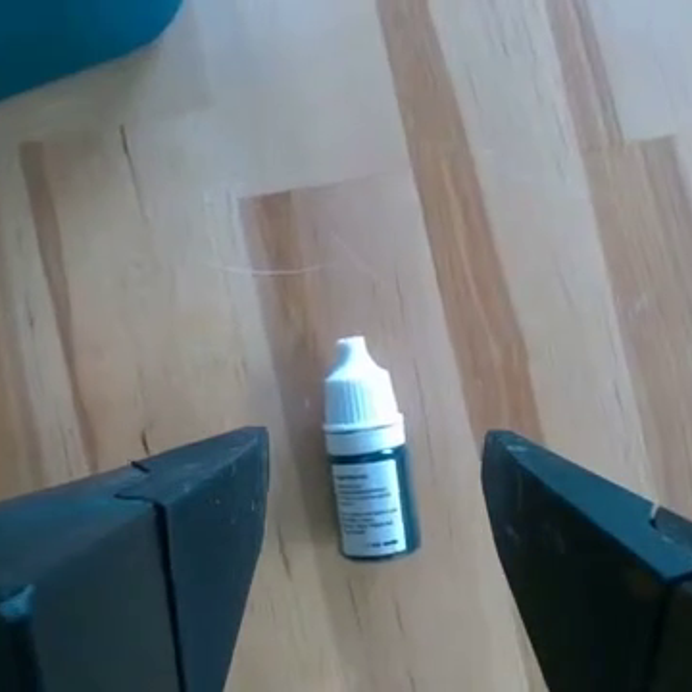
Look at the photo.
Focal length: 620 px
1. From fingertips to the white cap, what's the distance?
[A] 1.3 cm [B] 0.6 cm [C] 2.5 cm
[C]
